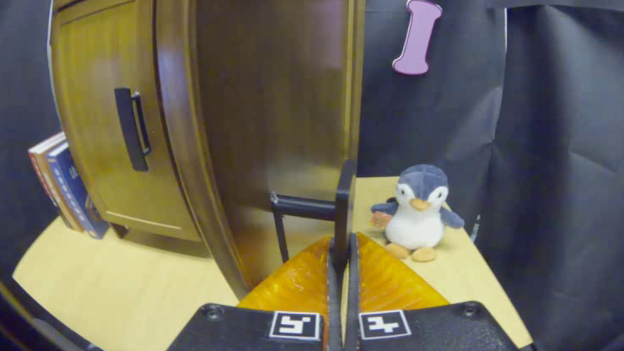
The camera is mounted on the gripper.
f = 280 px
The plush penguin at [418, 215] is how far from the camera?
0.475 m
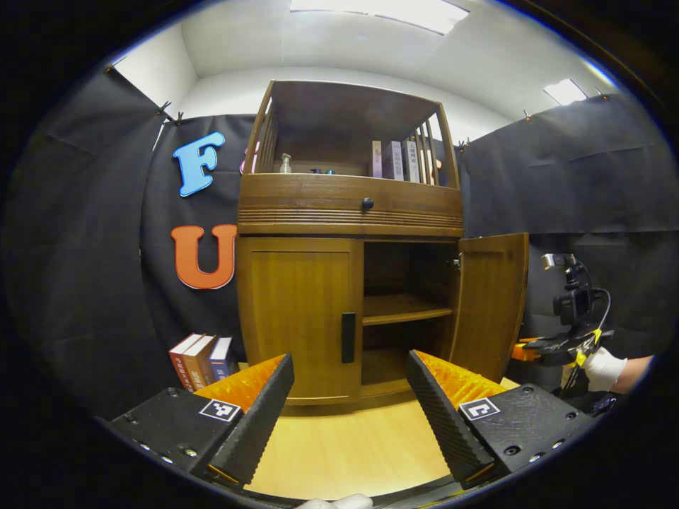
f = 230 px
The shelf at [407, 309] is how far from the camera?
0.574 m
